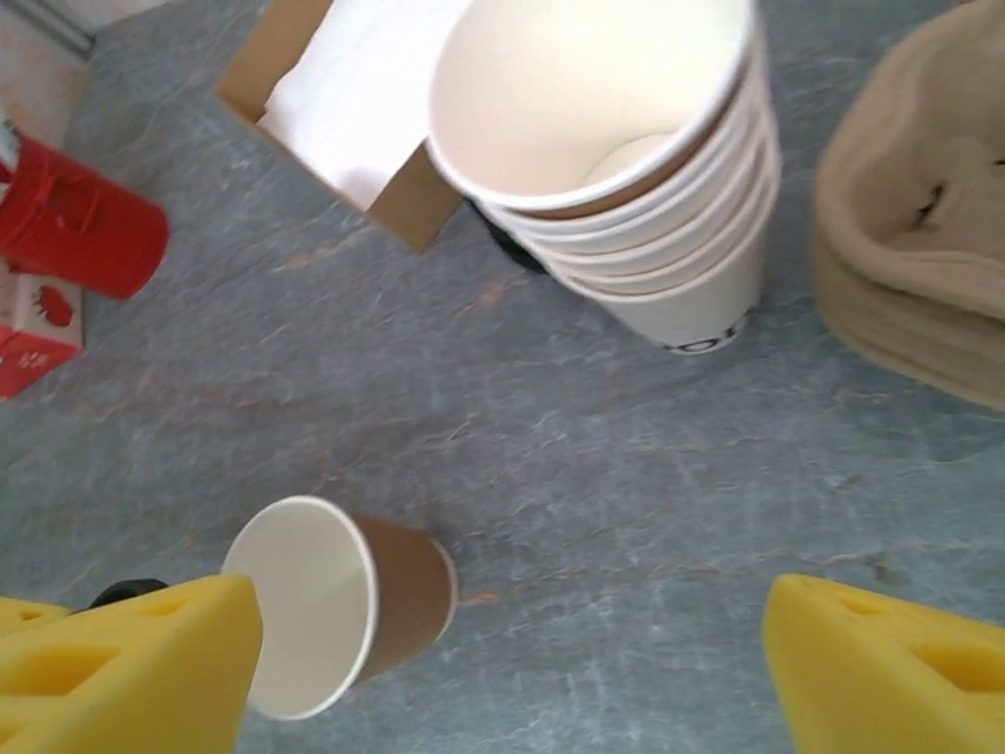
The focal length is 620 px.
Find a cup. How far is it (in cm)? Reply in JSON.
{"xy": [388, 597], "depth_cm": 25.4}
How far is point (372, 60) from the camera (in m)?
0.426
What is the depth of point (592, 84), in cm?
20.9
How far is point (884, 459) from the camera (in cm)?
25.9
